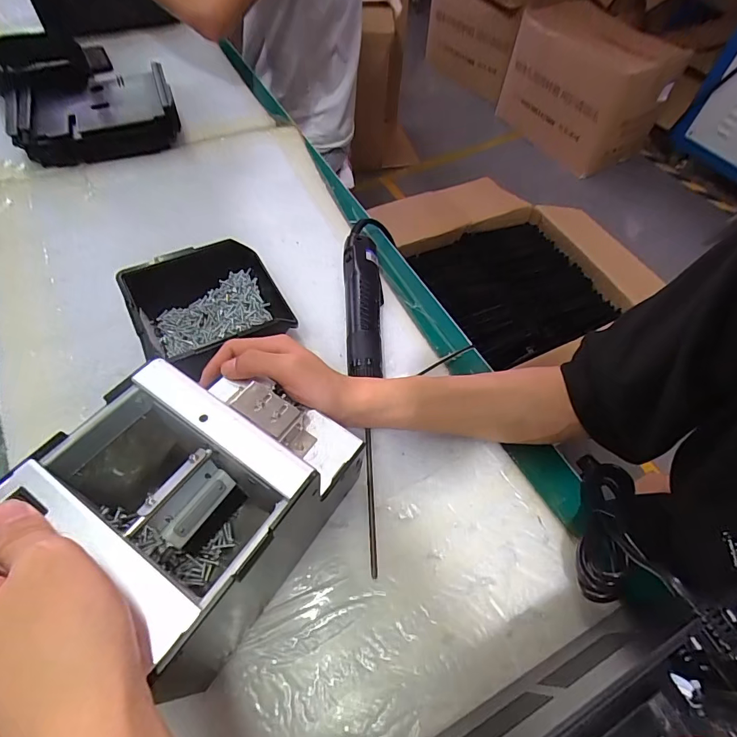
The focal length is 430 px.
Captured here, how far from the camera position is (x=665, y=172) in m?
1.873

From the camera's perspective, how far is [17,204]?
1.712 ft

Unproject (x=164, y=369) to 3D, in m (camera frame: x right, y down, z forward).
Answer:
(-0.123, 0.001, 0.258)

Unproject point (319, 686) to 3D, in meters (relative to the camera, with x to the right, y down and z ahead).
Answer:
(-0.034, 0.218, 0.294)

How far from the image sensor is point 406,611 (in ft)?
1.059

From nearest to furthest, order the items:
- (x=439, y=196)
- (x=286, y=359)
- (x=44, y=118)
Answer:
(x=286, y=359), (x=44, y=118), (x=439, y=196)

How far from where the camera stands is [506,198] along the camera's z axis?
4.133 ft

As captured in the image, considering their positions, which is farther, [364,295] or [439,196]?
[439,196]

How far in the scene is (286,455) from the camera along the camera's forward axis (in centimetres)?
23.7

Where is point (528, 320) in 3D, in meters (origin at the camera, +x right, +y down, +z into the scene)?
(0.359, -0.108, 0.961)

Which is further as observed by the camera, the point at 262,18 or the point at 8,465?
the point at 262,18

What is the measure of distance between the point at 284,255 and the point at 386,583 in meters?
0.380

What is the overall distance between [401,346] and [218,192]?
12.38 inches

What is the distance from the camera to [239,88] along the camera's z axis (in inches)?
28.56

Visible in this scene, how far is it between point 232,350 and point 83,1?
849 mm

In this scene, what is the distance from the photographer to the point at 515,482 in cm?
38.4

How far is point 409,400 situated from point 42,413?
1.073 ft

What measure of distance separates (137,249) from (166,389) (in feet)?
1.144

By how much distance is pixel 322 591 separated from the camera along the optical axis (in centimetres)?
32.5

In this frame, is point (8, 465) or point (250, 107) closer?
point (8, 465)

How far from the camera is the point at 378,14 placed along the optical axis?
1392 mm

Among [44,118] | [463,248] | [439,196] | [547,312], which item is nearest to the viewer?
[44,118]
